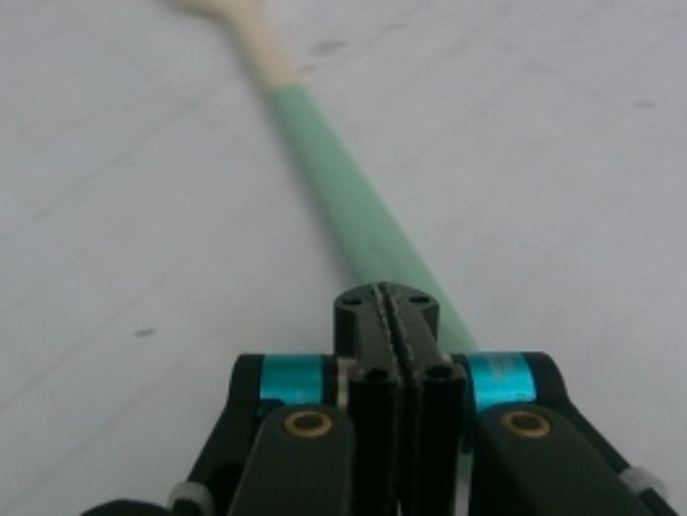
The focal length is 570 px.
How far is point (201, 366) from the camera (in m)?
0.12
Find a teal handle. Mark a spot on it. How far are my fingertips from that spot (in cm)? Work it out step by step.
Where the fingertips would meet: at (367, 345), depth: about 11.2 cm
Teal handle: at (378, 251), depth: about 12.6 cm
Ahead = object depth - fingertip depth = 12.6 - 11.2 = 1.4 cm
Right of the fingertips: about 0.4 cm
Down from the fingertips: about -2.0 cm
Total distance = sqrt(ahead^2 + right^2 + down^2) = sqrt(1.4^2 + 0.4^2 + (-2.0)^2) = 2.5 cm
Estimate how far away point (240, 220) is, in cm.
13.4
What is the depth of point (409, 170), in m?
0.14
